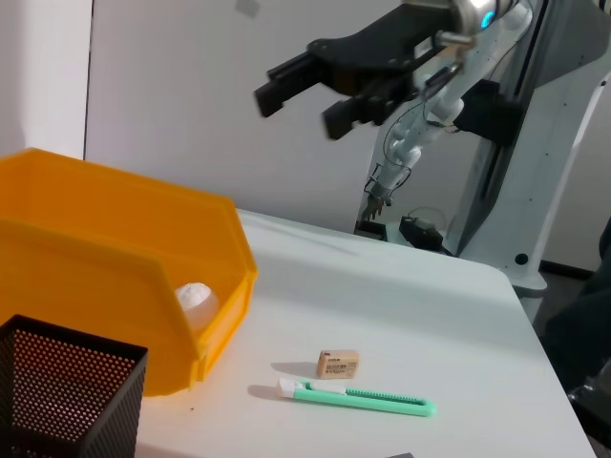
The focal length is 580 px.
Query: Please tell me the depth of the paper ball at <195, 299> as seen from the camera. No need to be exact.
Result: About 47 centimeters
Query: Give the 3D distance separating the pen holder at <68, 391> and the paper ball at <195, 299>. No need to be exact.
Result: About 17 centimeters
Query: Could you tell me how long the eraser at <339, 364> is in the real world? No need to be exact.
Result: About 3 centimeters
Query: Please check if the eraser at <339, 364>'s width goes beyond 4 centimeters.
Result: No
Query: How far is it from the eraser at <339, 364> over to the knife at <359, 399>? No need to be exact.
Result: About 4 centimeters
Query: Which is closest to the camera between the pen holder at <68, 391> and the knife at <359, 399>?
Result: The pen holder
